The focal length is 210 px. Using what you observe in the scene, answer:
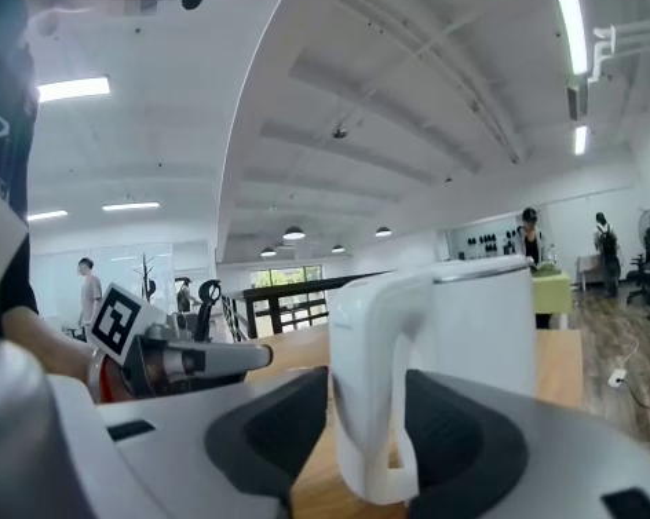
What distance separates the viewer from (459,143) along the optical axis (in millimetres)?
3980

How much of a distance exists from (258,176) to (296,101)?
246.0cm

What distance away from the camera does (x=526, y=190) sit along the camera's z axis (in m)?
3.826

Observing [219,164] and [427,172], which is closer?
[219,164]

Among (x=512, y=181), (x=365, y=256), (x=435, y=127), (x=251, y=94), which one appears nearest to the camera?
(x=251, y=94)

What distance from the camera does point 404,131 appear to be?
12.271ft

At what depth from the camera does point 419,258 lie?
654.8 cm

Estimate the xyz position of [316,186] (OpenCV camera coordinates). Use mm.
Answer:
(-286, -2040, 5718)

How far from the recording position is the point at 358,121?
11.370ft

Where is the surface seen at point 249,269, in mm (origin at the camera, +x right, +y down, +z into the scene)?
(-2822, 350, 7792)

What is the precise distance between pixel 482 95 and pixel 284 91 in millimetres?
3077

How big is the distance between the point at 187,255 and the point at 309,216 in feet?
13.771

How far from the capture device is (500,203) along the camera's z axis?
457.1cm

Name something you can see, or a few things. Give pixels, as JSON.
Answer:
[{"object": "white handle", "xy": [367, 368]}]

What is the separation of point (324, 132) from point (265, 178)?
203.2 cm

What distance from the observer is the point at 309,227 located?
7906mm

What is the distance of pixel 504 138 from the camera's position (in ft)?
9.962

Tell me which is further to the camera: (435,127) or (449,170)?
(449,170)
